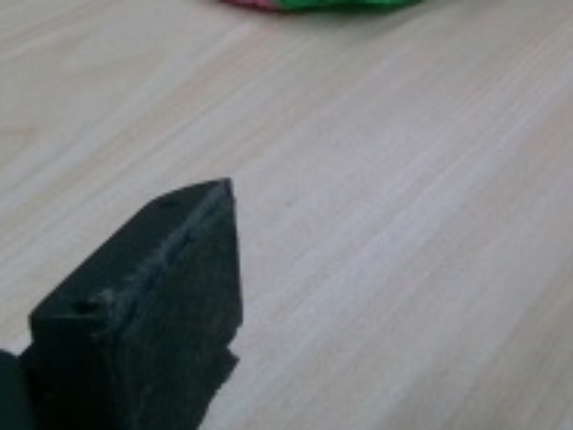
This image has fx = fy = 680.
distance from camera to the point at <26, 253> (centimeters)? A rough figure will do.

17 cm

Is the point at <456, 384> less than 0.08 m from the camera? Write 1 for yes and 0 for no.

0

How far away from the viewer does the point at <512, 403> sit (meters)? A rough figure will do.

0.14 m

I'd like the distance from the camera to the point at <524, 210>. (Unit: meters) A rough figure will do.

0.17 m

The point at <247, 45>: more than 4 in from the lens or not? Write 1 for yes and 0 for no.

1

